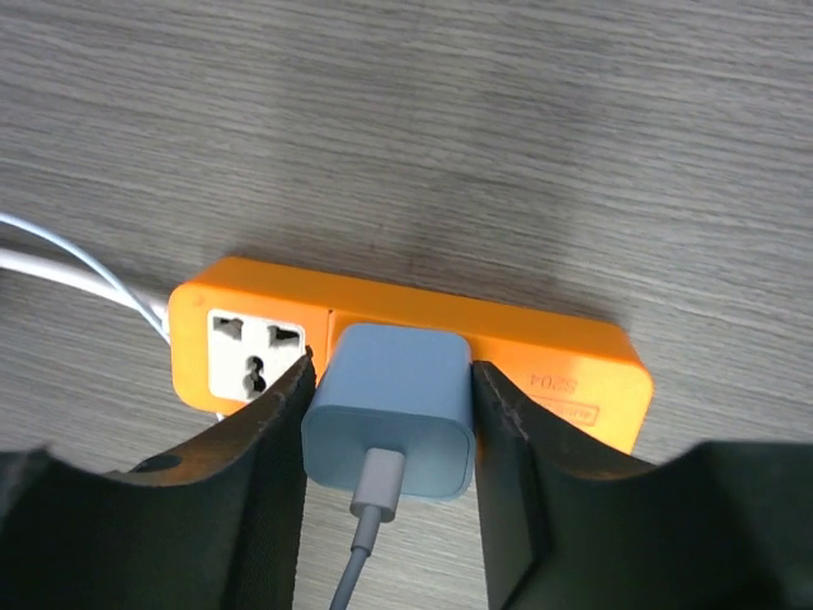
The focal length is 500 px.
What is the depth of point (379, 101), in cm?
16.2
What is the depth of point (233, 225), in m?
0.185
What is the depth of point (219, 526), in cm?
6.6
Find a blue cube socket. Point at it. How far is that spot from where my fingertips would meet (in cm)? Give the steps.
Where the fingertips would meet: at (396, 369), depth ≈ 14.9 cm
Blue cube socket: at (394, 390), depth ≈ 12.3 cm
Ahead = object depth - fingertip depth = 12.3 - 14.9 = -2.6 cm
Right of the fingertips ≈ 0.0 cm
Down from the fingertips ≈ 0.2 cm
Distance = sqrt(ahead^2 + right^2 + down^2) = sqrt((-2.6)^2 + 0.0^2 + 0.2^2) = 2.6 cm
